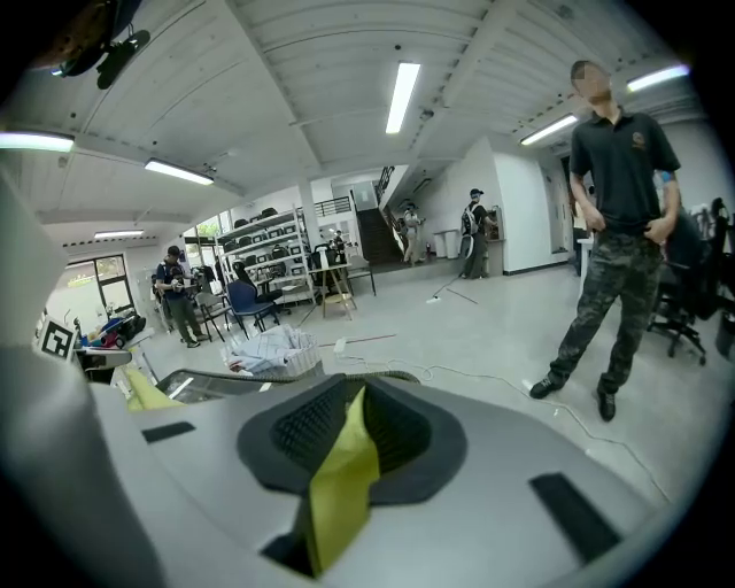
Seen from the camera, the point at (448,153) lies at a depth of 115.5 in.
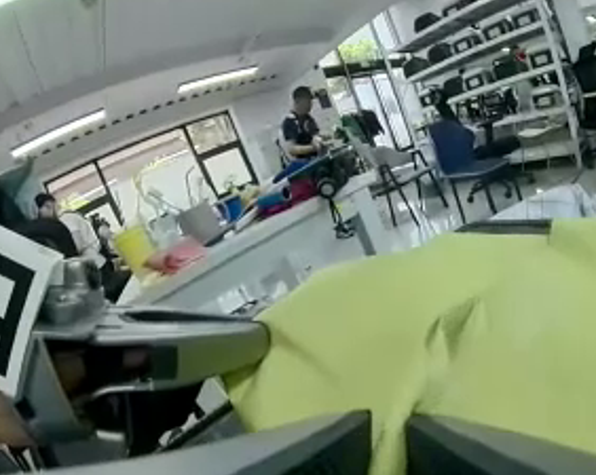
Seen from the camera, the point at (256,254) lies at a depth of 24.0 in.
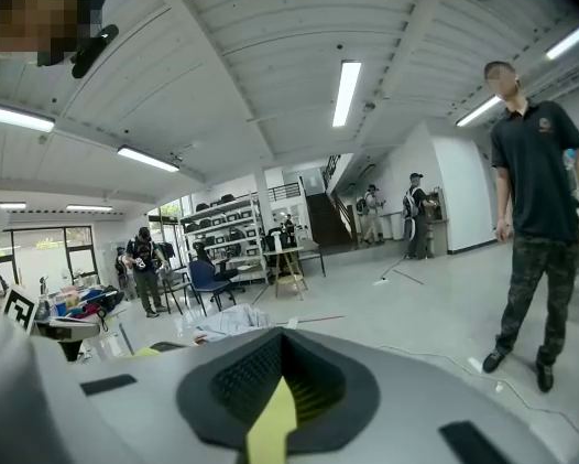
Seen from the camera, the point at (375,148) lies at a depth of 151.0 in.
